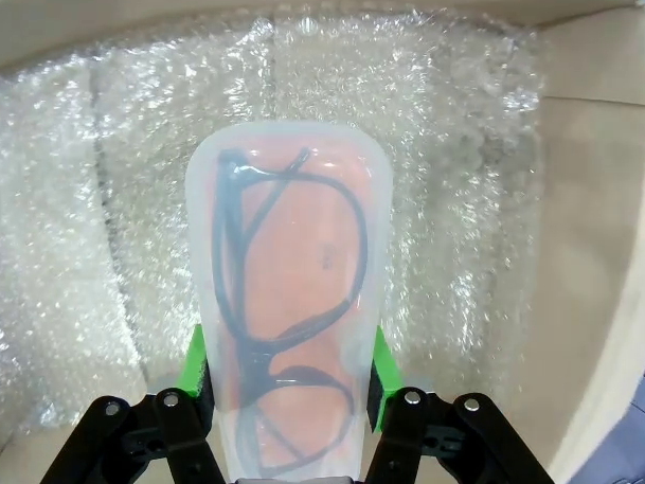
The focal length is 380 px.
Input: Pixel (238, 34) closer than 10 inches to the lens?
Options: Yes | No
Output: Yes
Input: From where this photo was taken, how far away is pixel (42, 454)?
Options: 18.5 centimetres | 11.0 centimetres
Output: 18.5 centimetres
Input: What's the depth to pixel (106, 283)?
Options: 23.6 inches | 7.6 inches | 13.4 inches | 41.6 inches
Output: 7.6 inches
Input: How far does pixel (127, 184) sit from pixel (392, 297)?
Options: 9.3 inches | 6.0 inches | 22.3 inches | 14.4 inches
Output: 6.0 inches
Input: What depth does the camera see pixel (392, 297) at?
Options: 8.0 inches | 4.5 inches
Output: 8.0 inches
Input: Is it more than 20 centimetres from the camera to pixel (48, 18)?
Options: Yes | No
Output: No
